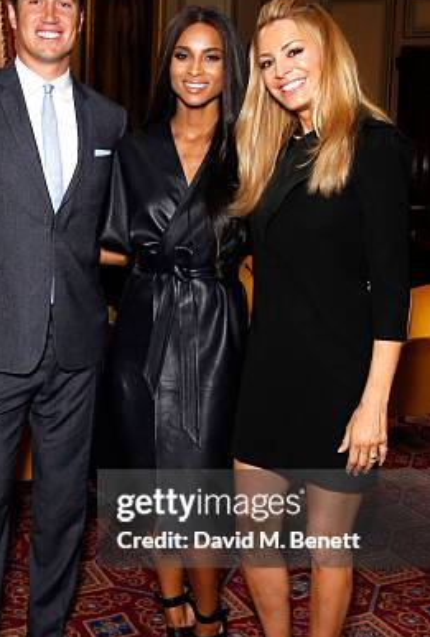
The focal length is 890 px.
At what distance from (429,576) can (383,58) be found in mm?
7737

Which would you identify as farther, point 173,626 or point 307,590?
point 307,590

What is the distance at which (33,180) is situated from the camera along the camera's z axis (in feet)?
5.96

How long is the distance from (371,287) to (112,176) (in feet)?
2.20

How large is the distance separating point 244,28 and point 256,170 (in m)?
5.79

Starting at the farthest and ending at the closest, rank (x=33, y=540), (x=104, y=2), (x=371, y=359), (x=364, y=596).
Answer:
(x=104, y=2)
(x=364, y=596)
(x=33, y=540)
(x=371, y=359)

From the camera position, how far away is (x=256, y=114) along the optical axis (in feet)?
6.32

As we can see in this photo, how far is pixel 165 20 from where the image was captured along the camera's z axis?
6529mm

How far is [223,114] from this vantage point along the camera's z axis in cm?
203

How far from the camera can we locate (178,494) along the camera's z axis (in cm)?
213

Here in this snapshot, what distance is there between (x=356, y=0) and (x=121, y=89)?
4.71 m

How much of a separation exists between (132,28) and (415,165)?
4.71m

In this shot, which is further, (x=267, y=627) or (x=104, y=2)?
(x=104, y=2)

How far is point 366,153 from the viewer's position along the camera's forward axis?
1.71 metres

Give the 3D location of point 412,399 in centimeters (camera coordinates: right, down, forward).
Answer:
(89, 37, 408)

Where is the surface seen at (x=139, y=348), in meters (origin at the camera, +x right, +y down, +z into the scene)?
(-0.17, 0.07, 2.05)

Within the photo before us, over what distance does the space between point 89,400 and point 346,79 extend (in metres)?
0.90

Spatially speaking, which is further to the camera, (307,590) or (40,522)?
(307,590)

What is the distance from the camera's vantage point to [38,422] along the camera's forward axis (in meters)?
2.01

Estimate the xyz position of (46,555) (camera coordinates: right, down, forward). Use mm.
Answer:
(-404, 570, 2112)

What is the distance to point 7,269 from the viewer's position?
1.81m

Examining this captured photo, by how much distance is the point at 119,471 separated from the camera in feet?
7.09

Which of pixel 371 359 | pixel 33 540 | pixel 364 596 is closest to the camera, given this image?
pixel 371 359
